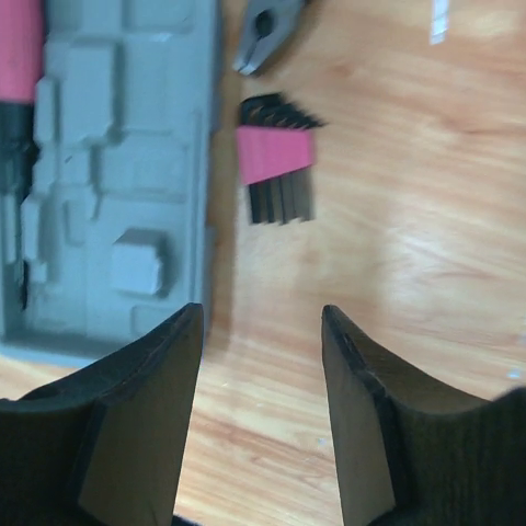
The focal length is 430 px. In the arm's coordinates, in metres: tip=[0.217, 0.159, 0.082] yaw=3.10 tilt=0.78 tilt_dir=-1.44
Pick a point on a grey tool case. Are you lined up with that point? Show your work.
Grey tool case: pixel (118, 240)
Going straight down, the gripper lands at: (290, 284)
Error right in the picture ~ -0.084 m
Error up in the picture ~ 0.023 m
Picture right, in the arm's axes = (cos(yaw), sin(yaw)) = (cos(3.10), sin(3.10)) = (-0.999, 0.042)
Picture up, in the arm's axes = (-sin(yaw), cos(yaw)) = (-0.042, -0.999)
Move = error right * picture right + error up * picture up = -0.084 * (-0.999, 0.042) + 0.023 * (-0.042, -0.999) = (0.083, -0.027) m
Target = tip + move = (0.217, 0.159) + (0.083, -0.027) = (0.300, 0.132) m
Length of the move = sqrt(0.083**2 + (-0.027)**2) = 0.087 m
Lined up (within 0.02 m)? 0.087 >= 0.02, so no
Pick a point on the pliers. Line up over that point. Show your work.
Pliers: pixel (272, 21)
Going straight down, the gripper lands at: (290, 284)
Error right in the picture ~ -0.005 m
Error up in the picture ~ 0.121 m
Picture right, in the arm's axes = (cos(yaw), sin(yaw)) = (cos(3.10), sin(3.10)) = (-0.999, 0.042)
Picture up, in the arm's axes = (-sin(yaw), cos(yaw)) = (-0.042, -0.999)
Move = error right * picture right + error up * picture up = -0.005 * (-0.999, 0.042) + 0.121 * (-0.042, -0.999) = (0.000, -0.121) m
Target = tip + move = (0.217, 0.159) + (0.000, -0.121) = (0.217, 0.038) m
Length of the move = sqrt(0.000**2 + (-0.121)**2) = 0.121 m
Lined up before the move (within 0.02 m)? 0.121 >= 0.02, so no
